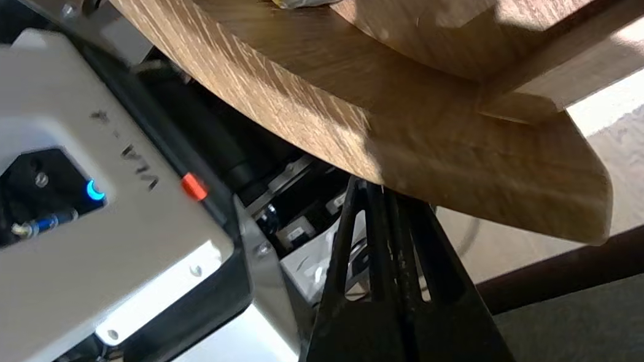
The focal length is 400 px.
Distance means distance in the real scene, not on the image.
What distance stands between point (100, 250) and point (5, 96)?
10.4cm

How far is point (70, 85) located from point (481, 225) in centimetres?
68.0

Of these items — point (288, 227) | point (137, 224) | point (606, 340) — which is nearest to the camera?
point (137, 224)

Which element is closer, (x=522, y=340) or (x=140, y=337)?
(x=140, y=337)

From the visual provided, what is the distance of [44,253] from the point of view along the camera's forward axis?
178 millimetres

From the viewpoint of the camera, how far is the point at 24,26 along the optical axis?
289 mm

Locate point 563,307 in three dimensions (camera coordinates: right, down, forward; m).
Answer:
(0.362, 0.190, 0.572)

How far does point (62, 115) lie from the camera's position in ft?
0.806

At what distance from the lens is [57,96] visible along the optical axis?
253 millimetres

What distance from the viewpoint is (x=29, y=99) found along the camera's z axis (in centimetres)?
23.3

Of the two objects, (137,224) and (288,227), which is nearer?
(137,224)

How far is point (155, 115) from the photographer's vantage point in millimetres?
317

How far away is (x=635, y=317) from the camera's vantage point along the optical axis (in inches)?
18.69

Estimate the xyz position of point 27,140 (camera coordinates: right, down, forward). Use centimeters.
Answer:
(-17.4, -2.4, 23.9)

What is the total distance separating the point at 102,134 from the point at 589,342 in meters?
0.584

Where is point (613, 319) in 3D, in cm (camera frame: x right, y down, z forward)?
(37.9, 18.1, 49.3)

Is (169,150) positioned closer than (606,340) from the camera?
Yes

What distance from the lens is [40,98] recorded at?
0.241 meters

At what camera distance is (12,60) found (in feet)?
0.787

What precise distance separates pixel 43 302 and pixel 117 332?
16.9 centimetres

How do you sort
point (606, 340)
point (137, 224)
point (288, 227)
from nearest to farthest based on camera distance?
point (137, 224), point (606, 340), point (288, 227)

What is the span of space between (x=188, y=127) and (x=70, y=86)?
0.415 feet

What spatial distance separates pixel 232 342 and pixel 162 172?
5.16 inches
